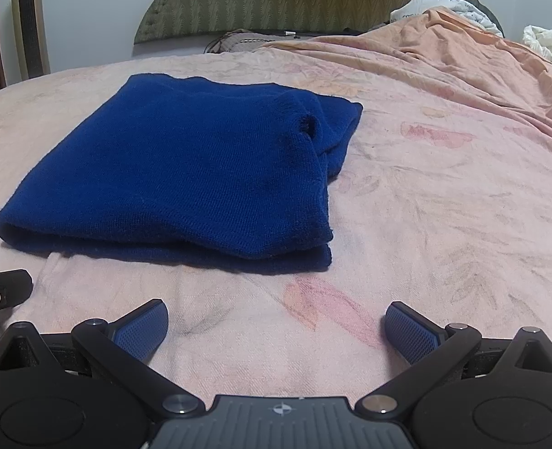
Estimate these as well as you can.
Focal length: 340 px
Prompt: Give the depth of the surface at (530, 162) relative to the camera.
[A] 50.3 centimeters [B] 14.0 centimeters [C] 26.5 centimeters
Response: C

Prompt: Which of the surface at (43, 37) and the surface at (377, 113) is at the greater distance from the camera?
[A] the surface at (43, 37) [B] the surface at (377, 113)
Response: A

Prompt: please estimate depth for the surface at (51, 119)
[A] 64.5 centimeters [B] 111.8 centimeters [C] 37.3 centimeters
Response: C

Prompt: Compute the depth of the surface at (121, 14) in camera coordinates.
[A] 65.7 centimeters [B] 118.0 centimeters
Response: B

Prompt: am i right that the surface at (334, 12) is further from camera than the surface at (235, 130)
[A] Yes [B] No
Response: A

